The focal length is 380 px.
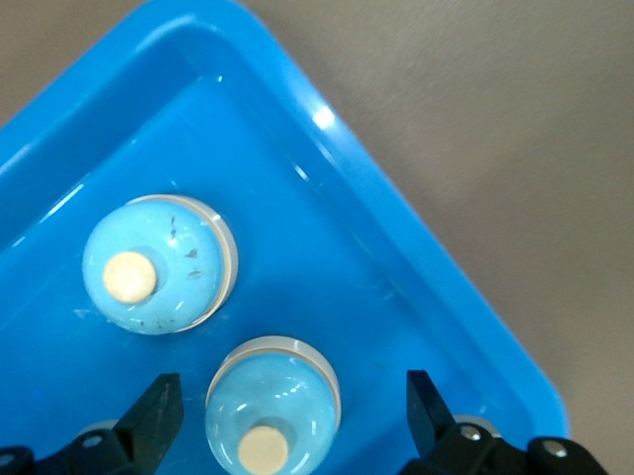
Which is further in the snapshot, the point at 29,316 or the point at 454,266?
the point at 29,316

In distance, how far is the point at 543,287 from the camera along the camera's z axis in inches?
7.45

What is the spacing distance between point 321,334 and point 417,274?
6.1 centimetres

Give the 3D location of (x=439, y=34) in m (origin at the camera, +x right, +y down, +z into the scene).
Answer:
(0.057, -0.097, 0.180)

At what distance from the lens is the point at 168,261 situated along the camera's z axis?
0.150 m

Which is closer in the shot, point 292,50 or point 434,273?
point 434,273

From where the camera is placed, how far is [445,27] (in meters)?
0.180

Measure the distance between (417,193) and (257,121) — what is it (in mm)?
84

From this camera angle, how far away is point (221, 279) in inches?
6.56

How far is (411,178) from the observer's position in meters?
0.186

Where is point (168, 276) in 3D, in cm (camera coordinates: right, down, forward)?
(-5.9, 1.5, 15.0)

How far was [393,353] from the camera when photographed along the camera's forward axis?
0.191 meters

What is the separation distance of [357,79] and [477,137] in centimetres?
6.4

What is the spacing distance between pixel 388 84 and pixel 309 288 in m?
0.105

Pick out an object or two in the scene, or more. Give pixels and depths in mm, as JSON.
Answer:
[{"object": "blue bell", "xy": [272, 412], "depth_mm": 157}]

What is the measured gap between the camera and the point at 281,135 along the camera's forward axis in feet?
0.572

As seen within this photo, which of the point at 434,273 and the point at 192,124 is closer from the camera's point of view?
the point at 434,273

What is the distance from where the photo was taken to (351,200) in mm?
163
